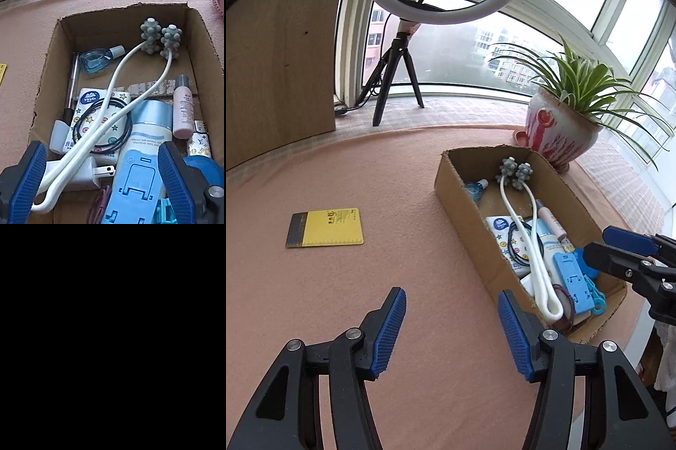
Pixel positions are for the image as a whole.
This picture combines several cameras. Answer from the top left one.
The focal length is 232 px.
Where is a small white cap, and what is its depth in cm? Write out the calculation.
Location: (59, 135)
Endpoints: (55, 153), (62, 121)
Size in pixels = √((62 - 55)² + (153 - 121)²) = 33 px
True size ≈ 3.2 cm
Distance = focal length × true size / size in pixels = 232 × 3.2 / 33 = 22.5 cm
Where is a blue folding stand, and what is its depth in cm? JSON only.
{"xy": [130, 197], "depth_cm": 16.1}
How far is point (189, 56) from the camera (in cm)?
27.0
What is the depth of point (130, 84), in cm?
26.5
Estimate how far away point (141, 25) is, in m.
0.258
